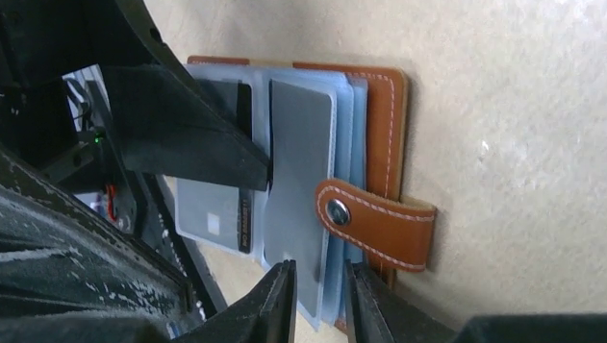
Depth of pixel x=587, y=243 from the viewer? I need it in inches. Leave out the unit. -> 3.7
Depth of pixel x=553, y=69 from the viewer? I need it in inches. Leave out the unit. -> 3.8
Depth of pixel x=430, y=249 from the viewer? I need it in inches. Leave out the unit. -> 5.2
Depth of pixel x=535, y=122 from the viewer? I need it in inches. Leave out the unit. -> 4.0
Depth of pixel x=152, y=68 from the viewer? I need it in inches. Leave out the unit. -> 7.2
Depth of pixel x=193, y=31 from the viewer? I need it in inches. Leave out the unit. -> 10.1
